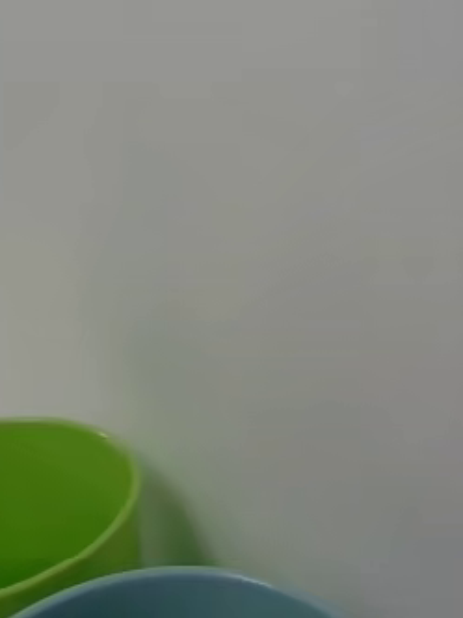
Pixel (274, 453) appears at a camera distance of 307 mm.
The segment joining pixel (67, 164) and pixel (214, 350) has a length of 146 mm.
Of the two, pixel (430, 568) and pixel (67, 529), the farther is pixel (67, 529).
